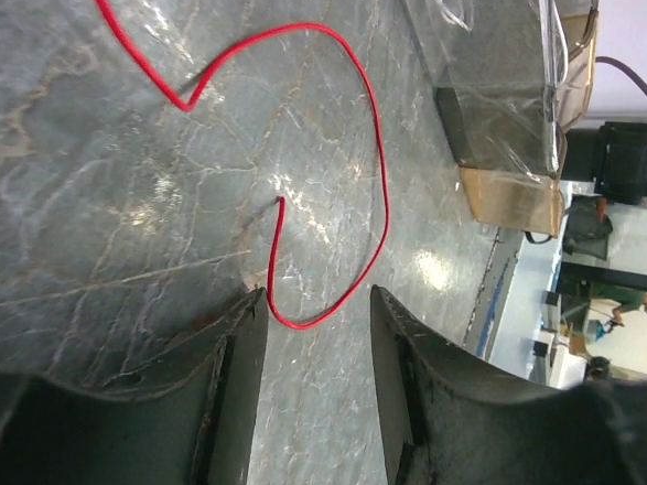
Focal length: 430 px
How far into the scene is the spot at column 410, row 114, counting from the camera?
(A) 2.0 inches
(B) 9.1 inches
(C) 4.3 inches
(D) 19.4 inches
B
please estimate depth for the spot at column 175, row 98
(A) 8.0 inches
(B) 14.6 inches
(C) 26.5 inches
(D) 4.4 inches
D
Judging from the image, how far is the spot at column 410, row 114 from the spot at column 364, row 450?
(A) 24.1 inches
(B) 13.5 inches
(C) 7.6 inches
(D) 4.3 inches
C
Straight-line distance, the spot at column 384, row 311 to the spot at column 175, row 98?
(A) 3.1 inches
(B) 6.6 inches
A
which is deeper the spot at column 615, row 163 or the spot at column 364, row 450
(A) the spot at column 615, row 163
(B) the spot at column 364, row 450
A
